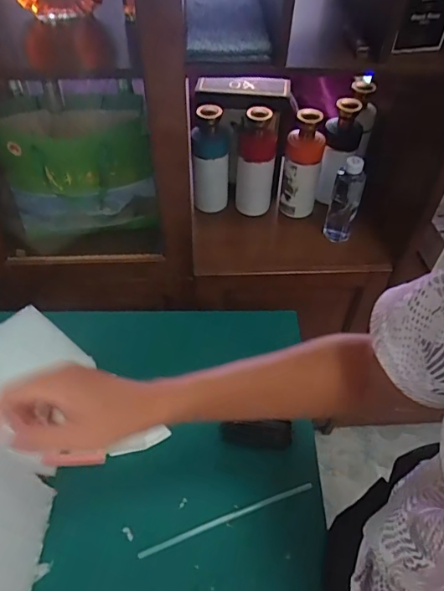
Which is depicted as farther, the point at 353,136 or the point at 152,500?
the point at 353,136

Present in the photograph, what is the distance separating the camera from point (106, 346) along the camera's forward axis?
921mm

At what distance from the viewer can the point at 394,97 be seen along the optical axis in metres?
0.94

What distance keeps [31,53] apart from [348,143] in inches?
25.52

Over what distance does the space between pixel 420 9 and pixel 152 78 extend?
367 mm

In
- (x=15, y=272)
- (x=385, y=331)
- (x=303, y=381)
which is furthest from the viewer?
(x=15, y=272)

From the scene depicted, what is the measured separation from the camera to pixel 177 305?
1.00m

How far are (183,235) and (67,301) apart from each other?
304 millimetres

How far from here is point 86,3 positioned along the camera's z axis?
725mm

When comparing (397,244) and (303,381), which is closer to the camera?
(303,381)

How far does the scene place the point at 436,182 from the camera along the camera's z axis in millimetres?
904

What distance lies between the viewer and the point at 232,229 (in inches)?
40.37

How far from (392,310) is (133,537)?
0.52 metres

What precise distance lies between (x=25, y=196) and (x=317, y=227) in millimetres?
612

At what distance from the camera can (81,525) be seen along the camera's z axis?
0.68 meters

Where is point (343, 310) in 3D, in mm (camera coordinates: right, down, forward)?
(264, 34, 1024)

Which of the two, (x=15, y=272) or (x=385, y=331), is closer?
(x=385, y=331)

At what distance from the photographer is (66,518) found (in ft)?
2.23

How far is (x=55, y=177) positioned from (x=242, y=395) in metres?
0.60

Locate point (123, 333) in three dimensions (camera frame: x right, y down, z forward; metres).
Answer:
(-0.192, 0.074, 0.916)

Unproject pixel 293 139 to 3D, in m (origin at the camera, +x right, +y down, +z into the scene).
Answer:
(0.141, -0.308, 0.927)

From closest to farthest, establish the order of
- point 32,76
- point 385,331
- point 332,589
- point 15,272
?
1. point 385,331
2. point 332,589
3. point 32,76
4. point 15,272

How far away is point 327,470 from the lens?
59.50 inches
